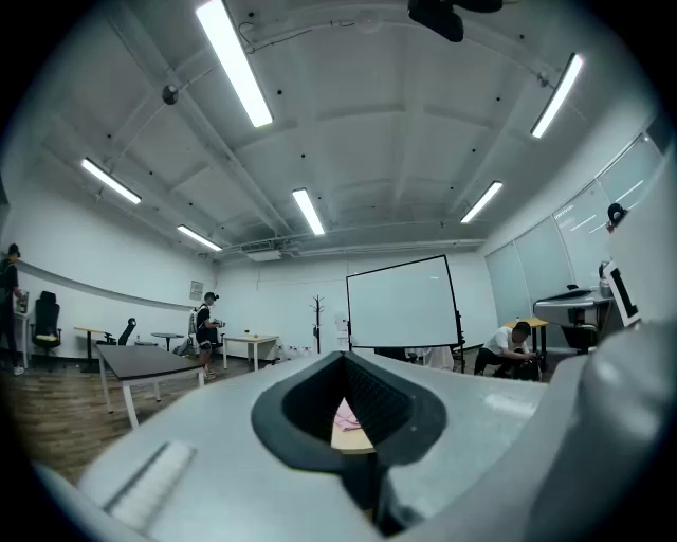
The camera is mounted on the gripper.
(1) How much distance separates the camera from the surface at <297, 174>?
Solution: Its depth is about 2569 millimeters.
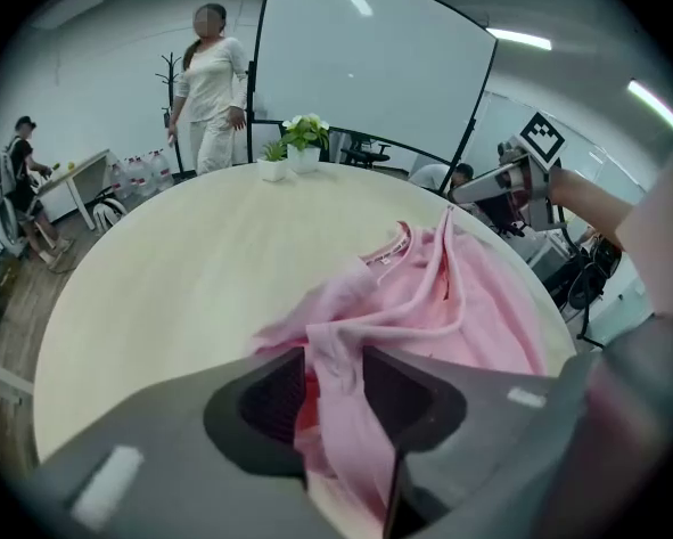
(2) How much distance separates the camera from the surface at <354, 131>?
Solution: Its depth is about 750 millimeters.
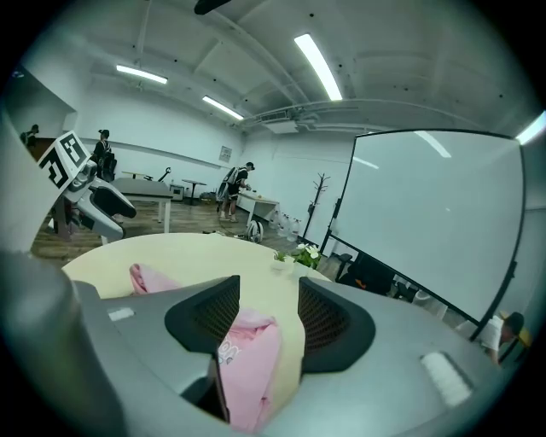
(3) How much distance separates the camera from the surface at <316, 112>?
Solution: Its depth is about 2426 millimeters.
